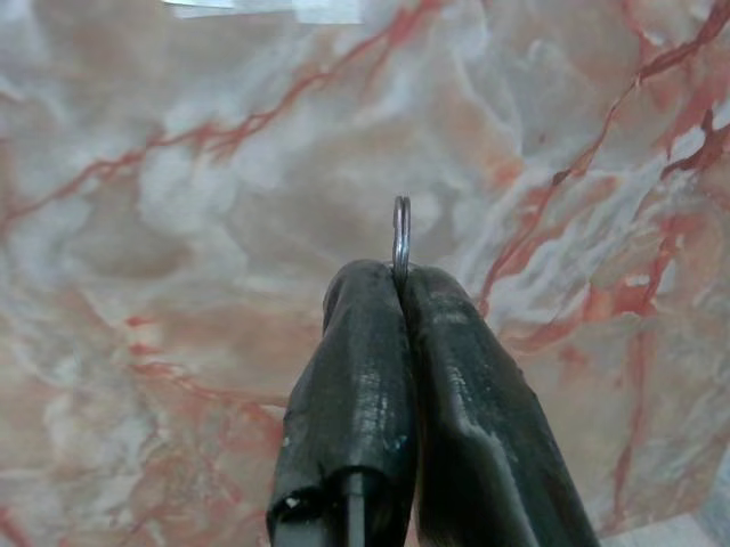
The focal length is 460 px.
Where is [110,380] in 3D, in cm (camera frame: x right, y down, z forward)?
(-16.9, 7.5, 30.5)

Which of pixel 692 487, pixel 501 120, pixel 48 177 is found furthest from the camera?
pixel 692 487

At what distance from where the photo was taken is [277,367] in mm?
329

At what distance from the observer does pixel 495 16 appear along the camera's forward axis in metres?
0.247

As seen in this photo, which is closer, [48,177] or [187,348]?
[48,177]

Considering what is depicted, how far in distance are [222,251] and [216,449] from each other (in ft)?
0.574

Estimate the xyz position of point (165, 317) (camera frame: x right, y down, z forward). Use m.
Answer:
(-0.125, 0.031, 0.291)

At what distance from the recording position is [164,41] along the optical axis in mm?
219

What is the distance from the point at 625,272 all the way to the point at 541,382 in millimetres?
118

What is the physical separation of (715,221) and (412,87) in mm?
284

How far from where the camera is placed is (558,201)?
315 mm

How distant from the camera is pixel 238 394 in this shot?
1.097ft

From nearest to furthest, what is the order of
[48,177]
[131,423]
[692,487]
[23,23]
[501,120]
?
[23,23], [48,177], [501,120], [131,423], [692,487]

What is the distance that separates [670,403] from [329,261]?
0.415 meters

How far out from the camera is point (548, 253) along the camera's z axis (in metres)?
0.335

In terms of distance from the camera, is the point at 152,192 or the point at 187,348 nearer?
the point at 152,192

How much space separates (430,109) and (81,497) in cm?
38.3

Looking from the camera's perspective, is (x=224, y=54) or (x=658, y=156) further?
(x=658, y=156)

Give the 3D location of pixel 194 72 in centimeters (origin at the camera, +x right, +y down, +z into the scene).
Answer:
(-8.4, -9.9, 22.8)

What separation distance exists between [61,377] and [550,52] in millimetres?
368

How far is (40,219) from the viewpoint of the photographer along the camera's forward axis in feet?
0.808

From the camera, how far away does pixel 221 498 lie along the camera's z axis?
38.6 cm

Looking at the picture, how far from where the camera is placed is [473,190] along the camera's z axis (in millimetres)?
296
